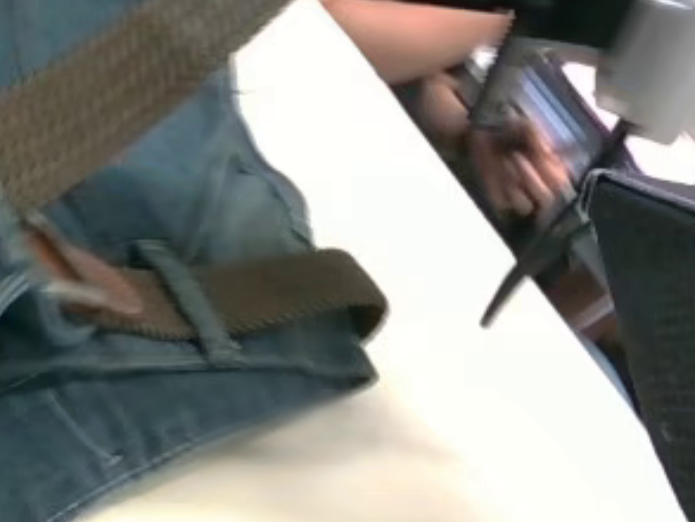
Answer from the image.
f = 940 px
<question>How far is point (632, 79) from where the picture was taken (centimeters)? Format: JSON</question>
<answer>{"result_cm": 29.5}</answer>
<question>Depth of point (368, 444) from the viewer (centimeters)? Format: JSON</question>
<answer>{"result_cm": 41.1}</answer>
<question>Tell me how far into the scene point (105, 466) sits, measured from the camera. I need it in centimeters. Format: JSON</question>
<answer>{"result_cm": 25.2}</answer>
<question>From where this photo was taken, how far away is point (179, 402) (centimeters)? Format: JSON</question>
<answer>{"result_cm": 28.8}</answer>
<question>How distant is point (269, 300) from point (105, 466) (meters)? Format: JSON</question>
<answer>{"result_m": 0.114}</answer>
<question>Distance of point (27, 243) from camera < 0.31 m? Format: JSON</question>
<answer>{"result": true}</answer>
